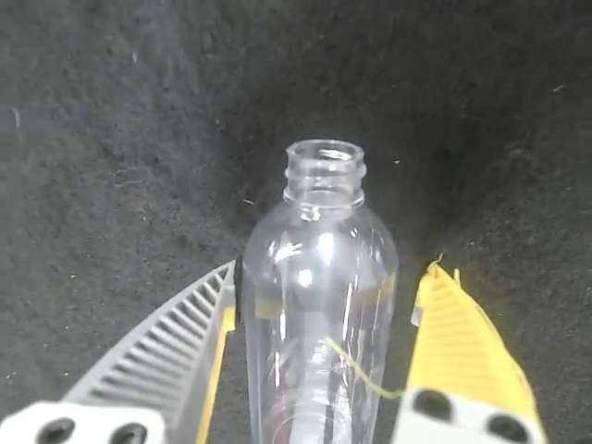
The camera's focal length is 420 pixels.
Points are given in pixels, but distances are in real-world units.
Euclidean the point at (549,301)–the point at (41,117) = 16.3cm
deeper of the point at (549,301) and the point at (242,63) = the point at (549,301)
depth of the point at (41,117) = 11.8cm
